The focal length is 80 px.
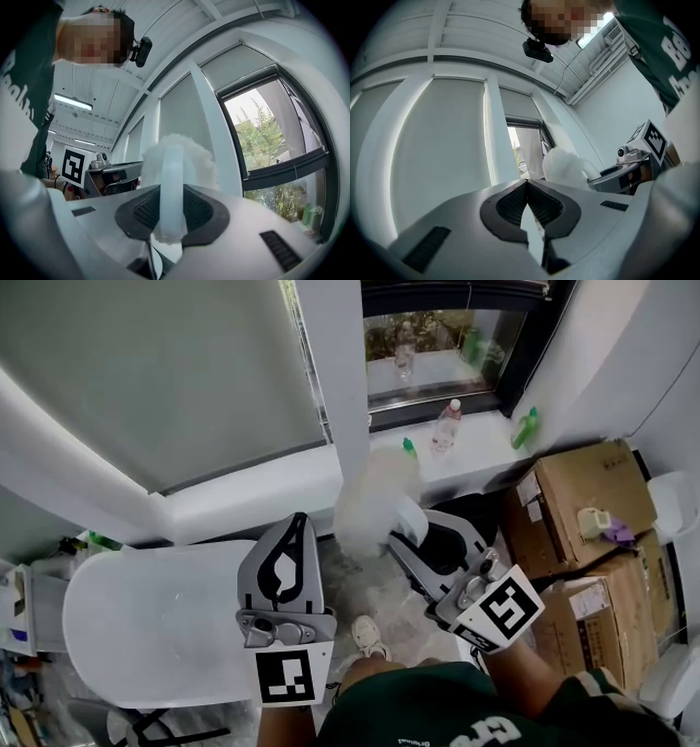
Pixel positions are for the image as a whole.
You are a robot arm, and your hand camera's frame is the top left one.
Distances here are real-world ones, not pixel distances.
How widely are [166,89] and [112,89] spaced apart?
119.5cm

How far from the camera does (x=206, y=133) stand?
621 millimetres

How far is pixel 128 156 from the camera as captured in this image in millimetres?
1973

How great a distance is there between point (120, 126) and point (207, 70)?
101.02 inches

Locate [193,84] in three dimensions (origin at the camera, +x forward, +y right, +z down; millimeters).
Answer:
(878, 215, -704)

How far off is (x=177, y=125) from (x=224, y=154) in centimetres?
65.1

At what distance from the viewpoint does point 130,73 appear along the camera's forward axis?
111.9cm

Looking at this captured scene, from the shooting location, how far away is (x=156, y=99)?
1361 mm

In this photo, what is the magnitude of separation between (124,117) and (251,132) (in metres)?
2.450

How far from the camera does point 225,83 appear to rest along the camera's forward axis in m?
0.593

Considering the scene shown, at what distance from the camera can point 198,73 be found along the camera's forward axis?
578mm

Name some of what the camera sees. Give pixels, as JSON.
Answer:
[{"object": "handle", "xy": [171, 180]}, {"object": "fluff", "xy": [189, 156]}]

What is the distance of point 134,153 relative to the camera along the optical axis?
171.6 centimetres

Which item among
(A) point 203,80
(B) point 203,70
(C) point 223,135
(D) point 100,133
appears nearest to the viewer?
(C) point 223,135

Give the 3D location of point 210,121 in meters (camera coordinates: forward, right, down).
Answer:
(0.416, 0.191, -0.110)

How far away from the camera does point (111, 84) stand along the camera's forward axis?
121.5cm

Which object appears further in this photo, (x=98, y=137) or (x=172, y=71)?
(x=98, y=137)

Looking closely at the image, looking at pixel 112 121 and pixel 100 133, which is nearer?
pixel 112 121
